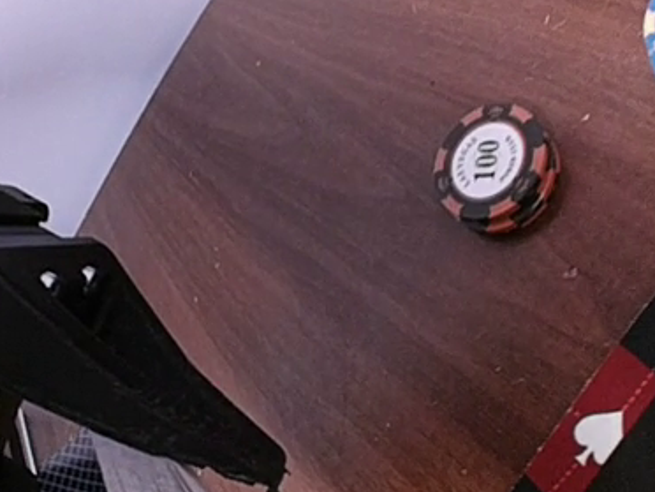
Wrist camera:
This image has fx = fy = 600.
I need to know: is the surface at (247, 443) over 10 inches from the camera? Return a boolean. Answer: False
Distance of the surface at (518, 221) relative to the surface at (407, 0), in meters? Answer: 0.127
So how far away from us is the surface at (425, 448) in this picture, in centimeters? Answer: 17.5
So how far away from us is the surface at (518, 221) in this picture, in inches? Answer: 6.8
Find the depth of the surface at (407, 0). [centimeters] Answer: 24.9
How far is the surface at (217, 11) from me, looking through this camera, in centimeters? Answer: 37.8
